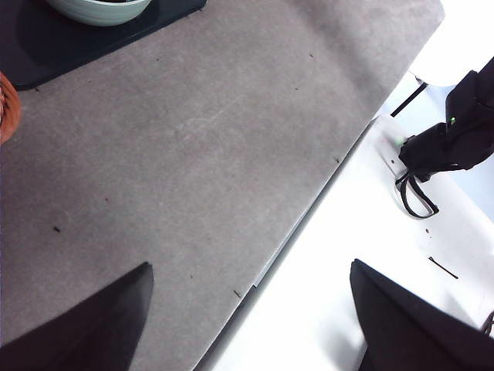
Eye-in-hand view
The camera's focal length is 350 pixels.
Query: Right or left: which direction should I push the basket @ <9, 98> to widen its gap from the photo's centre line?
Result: Left.
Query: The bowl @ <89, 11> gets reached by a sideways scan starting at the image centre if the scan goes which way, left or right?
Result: Left.
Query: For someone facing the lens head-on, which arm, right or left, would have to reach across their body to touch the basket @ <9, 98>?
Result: Left.
